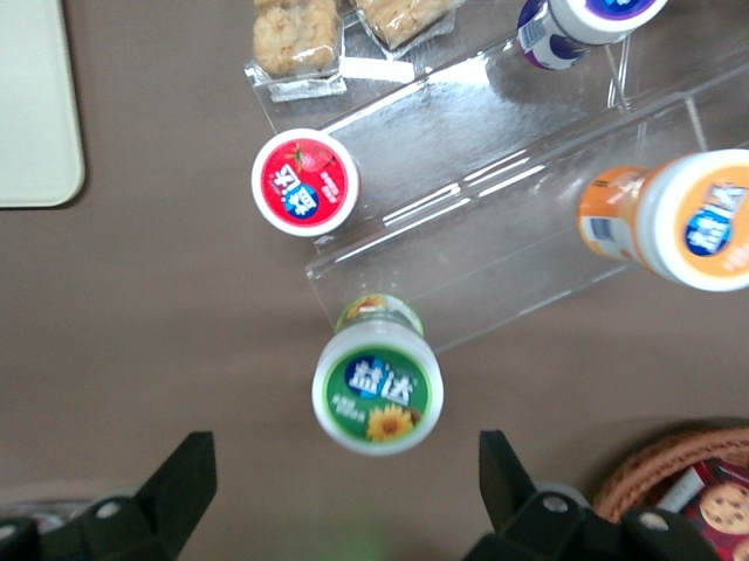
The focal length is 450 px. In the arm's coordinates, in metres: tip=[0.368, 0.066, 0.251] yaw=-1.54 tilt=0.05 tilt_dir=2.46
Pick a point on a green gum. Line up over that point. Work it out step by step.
Green gum: at (377, 388)
Spot straight below the gripper: (359, 397)
Error right in the picture ≈ 0.008 m
Error up in the picture ≈ 0.004 m
Picture right, in the arm's axes = (cos(yaw), sin(yaw)) = (cos(-1.54), sin(-1.54)) = (0.031, -1.000)
Picture up, in the arm's axes = (-sin(yaw), cos(yaw)) = (1.000, 0.031)
Move = error right × picture right + error up × picture up = 0.008 × (0.031, -1.000) + 0.004 × (1.000, 0.031) = (0.004, -0.008) m
Goal = tip + move = (0.368, 0.066) + (0.004, -0.008) = (0.372, 0.058) m
Length of the move = √(0.004² + (-0.008)²) = 0.009 m
Lined up before the move (within 0.02 m)? 0.009 < 0.02, so yes
